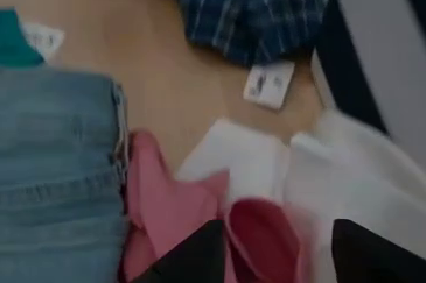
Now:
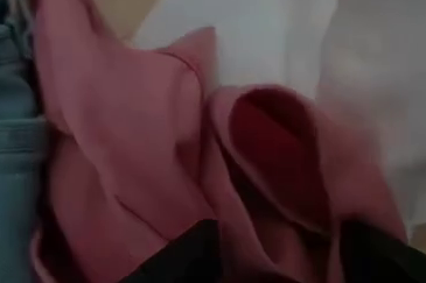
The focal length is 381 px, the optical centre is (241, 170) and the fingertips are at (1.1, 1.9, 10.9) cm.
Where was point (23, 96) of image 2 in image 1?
[119, 204]
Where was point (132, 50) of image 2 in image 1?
[181, 181]
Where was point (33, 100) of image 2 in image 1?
[123, 206]
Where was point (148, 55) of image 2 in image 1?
[196, 186]
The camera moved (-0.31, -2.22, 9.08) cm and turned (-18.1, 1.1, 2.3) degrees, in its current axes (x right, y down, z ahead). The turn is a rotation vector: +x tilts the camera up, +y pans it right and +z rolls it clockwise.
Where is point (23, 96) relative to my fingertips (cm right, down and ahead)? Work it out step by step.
Match in image 1: (119, 204)
Lens distortion: small
With the camera's turn undone = (119, 204) rotated by (18.1, -1.1, -2.3) degrees = (107, 87)
Disparity in x = 107 − 23 = 84 px
Pixels from centre = 107 − 241 = -134 px
Depth = (focal length × move right − pixels from centre × move ahead) / disparity = (381 × (-0.31) − (-134) × 9.08) / 84 = (-118.11 − (-1216.72)) / 84 = 1098.61 / 84 = 13.1 cm
Right of the camera = (x − centre x) × depth / focal length = (23 − 241) × 13.1 / 381 = -7.5 cm
Down from the camera = (y − centre y) × depth / focal length = (96 − 170) × 13.1 / 381 = -2.5 cm
From the fingertips = (right, down, depth) − fingertips = (-7.5, -2.5, 13.1) − (1.1, 1.9, 10.9) = (-8.6, -4.4, 2.2) cm
Would the fingertips close on that exact spot? no
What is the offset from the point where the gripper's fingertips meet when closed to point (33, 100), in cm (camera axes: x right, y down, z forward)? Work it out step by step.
Match in image 1: (123, 206)
Lens distortion: small
With the camera's turn undone = (123, 206) rotated by (18.1, -1.1, -2.3) degrees = (112, 89)
Disparity in x = 112 − 33 = 79 px
Pixels from centre = 112 − 241 = -129 px
Depth = (focal length × move right − pixels from centre × move ahead) / disparity = (381 × (-0.31) − (-129) × 9.08) / 79 = (-118.11 − (-1171.32)) / 79 = 1053.21 / 79 = 13.3 cm
Right of the camera = (x − centre x) × depth / focal length = (33 − 241) × 13.3 / 381 = -7.3 cm
Down from the camera = (y − centre y) × depth / focal length = (100 − 170) × 13.3 / 381 = -2.4 cm
From the fingertips = (right, down, depth) − fingertips = (-7.3, -2.4, 13.3) − (1.1, 1.9, 10.9) = (-8.4, -4.3, 2.4) cm
Would the fingertips close on that exact spot? no
